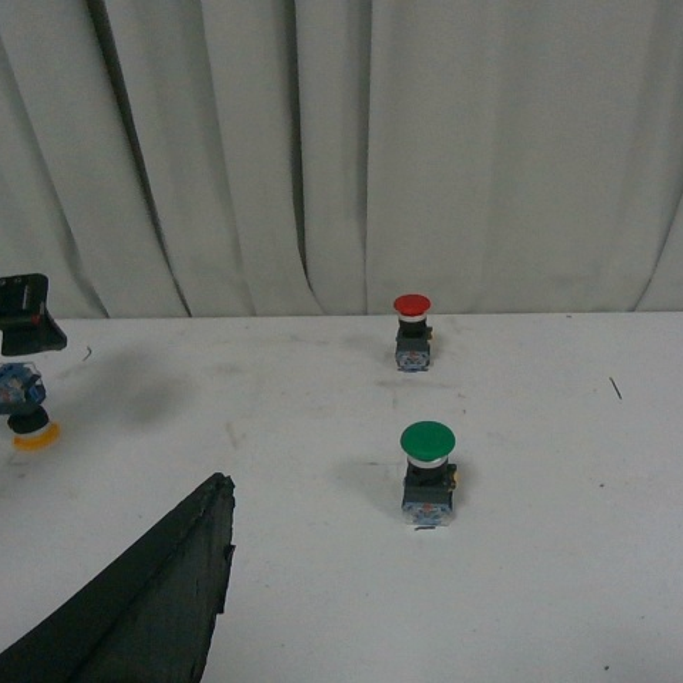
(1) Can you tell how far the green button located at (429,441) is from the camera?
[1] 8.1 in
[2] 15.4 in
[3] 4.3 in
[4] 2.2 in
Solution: 2
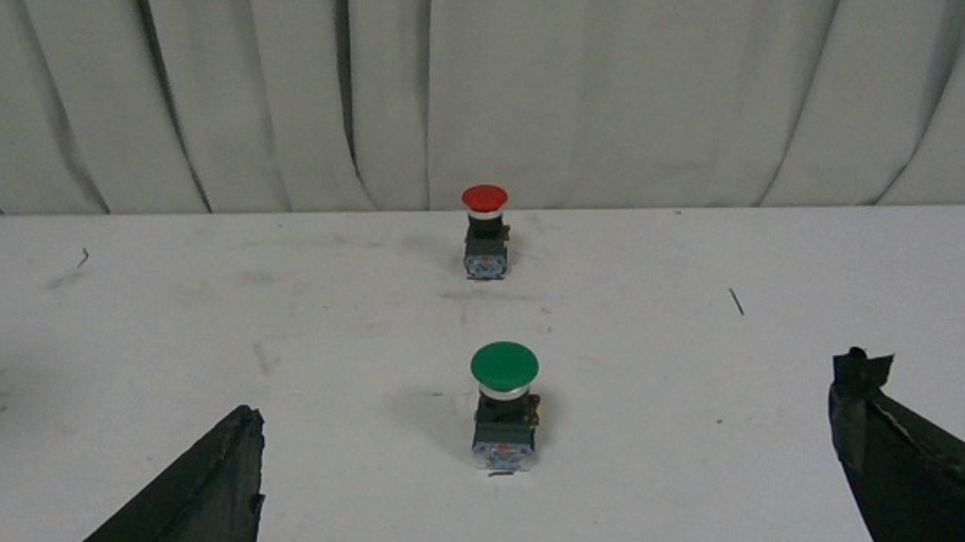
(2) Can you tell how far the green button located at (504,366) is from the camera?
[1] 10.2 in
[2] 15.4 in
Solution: 2
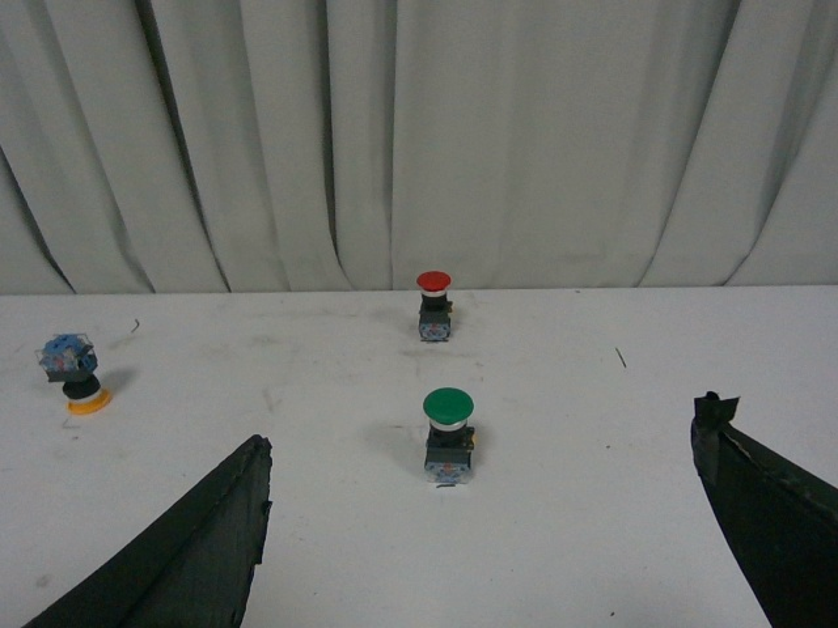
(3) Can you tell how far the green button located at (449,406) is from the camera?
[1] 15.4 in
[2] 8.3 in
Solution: 1
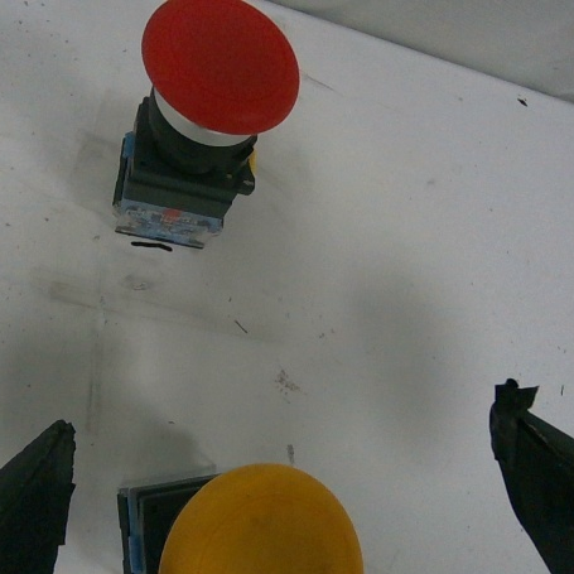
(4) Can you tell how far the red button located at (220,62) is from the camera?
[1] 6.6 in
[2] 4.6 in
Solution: 2
